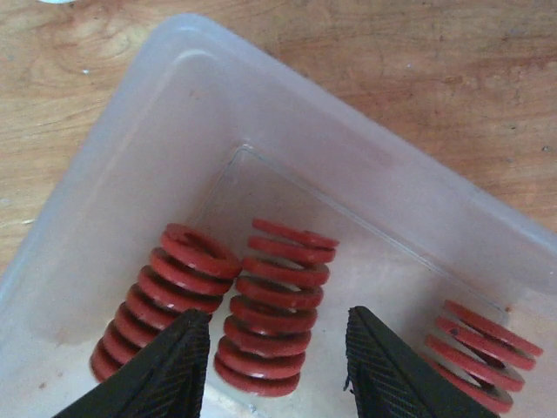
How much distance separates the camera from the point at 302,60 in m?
0.132

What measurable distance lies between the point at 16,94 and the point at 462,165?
0.594 feet

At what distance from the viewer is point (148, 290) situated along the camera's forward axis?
9.9 cm

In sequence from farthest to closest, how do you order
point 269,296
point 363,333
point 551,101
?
point 551,101, point 269,296, point 363,333

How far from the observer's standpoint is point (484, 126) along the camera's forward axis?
0.131 m

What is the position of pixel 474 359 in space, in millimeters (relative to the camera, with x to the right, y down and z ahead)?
(61, 47, 103)

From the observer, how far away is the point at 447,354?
0.347 ft

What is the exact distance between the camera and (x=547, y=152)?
130mm

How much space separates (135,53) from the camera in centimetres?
13.4

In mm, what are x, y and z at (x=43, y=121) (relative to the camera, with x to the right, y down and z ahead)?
(-94, -35, 136)

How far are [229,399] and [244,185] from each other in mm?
85

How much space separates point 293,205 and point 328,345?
56 mm

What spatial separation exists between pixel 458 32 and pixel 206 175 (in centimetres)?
11.3

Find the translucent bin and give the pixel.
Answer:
(131,147)

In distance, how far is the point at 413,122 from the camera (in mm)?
131

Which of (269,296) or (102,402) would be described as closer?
(102,402)

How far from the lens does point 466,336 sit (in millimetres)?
102

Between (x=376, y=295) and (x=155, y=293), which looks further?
(x=376, y=295)
